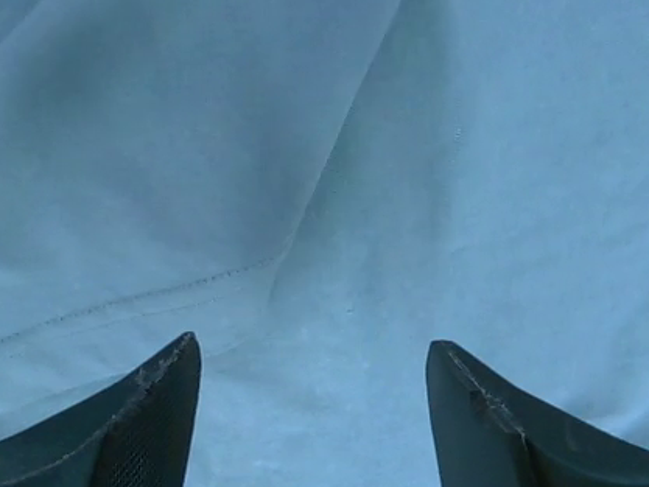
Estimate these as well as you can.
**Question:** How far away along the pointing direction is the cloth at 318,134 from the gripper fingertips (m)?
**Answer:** 0.065

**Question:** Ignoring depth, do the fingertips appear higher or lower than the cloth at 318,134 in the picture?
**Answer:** lower

